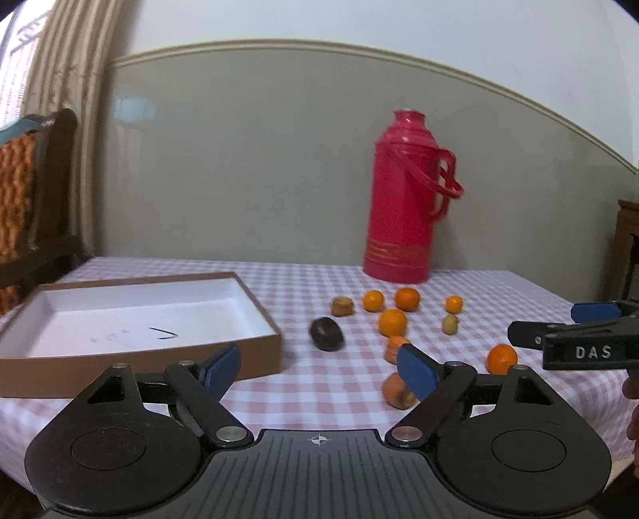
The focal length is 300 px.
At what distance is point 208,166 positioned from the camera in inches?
25.04

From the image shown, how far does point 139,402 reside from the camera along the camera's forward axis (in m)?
0.07

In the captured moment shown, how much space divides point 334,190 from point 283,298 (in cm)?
32.6

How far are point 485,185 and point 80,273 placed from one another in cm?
102.7

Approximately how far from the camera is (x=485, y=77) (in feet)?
2.07

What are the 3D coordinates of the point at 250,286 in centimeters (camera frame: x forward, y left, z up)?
(52.2, 12.3, -1.8)

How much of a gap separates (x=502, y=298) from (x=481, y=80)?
0.61 m

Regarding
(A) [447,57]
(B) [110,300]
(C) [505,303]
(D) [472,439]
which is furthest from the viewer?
(A) [447,57]

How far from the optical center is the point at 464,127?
0.66 meters

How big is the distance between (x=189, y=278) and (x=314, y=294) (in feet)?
0.69

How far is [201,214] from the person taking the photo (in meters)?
0.67

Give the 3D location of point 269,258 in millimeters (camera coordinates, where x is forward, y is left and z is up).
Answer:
(714, 119, 42)

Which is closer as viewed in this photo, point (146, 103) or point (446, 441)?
point (446, 441)

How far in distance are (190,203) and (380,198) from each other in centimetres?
44.1

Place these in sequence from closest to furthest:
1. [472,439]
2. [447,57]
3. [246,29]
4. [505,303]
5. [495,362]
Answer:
[472,439]
[495,362]
[505,303]
[246,29]
[447,57]

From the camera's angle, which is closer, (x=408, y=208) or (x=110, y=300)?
(x=110, y=300)

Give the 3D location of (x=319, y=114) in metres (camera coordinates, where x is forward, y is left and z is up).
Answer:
(0.625, -0.001, 0.376)

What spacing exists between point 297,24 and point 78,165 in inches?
26.29

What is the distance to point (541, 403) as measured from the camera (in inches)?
2.69

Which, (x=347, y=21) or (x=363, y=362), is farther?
(x=347, y=21)

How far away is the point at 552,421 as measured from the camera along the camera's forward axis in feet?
0.17

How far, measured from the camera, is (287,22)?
0.56m

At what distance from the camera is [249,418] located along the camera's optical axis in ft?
0.72
